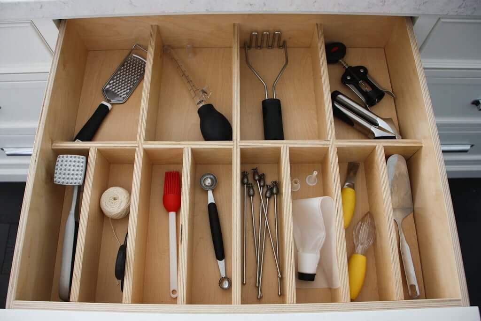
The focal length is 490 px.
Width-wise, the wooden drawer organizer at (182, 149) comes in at 19.1 in.
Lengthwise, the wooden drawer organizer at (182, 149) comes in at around 26.8 in.
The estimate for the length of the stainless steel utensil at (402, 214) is 9.3 in.
